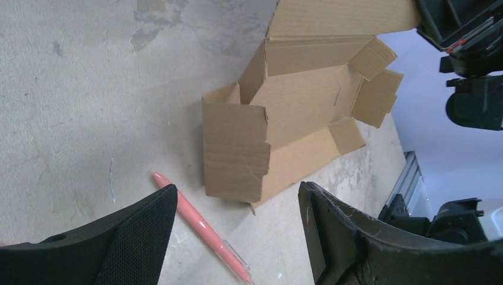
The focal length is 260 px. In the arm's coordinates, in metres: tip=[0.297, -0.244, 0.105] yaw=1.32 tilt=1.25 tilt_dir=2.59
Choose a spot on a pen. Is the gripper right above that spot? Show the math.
Pen: at (185, 209)
Going straight down, the gripper lands at: (171, 197)
Error right in the image: about 0.011 m
Error up in the image: about -0.010 m
Image right, in the arm's axes = (cos(yaw), sin(yaw)) = (cos(1.32), sin(1.32)) = (0.248, 0.969)
Image up, in the arm's axes = (-sin(yaw), cos(yaw)) = (-0.969, 0.248)
Move = error right * image right + error up * image up = 0.011 * (0.248, 0.969) + (-0.010) * (-0.969, 0.248) = (0.012, 0.008) m
New position = tip + move = (0.297, -0.244) + (0.012, 0.008) = (0.309, -0.236) m
Distance to move = sqrt(0.012^2 + 0.008^2) = 0.014 m
Lined up (within 0.02 m)? 0.014 < 0.02, so yes
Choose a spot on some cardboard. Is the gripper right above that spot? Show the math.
Cardboard: at (317, 82)
Going straight down, the gripper lands at: (171, 197)
Error right in the image: about 0.138 m
Error up in the image: about 0.138 m
Image right, in the arm's axes = (cos(yaw), sin(yaw)) = (cos(1.32), sin(1.32)) = (0.248, 0.969)
Image up, in the arm's axes = (-sin(yaw), cos(yaw)) = (-0.969, 0.248)
Move = error right * image right + error up * image up = 0.138 * (0.248, 0.969) + 0.138 * (-0.969, 0.248) = (-0.099, 0.168) m
New position = tip + move = (0.297, -0.244) + (-0.099, 0.168) = (0.198, -0.076) m
Distance to move = sqrt((-0.099)^2 + 0.168^2) = 0.195 m
Lined up (within 0.02 m)? 0.195 >= 0.02, so no
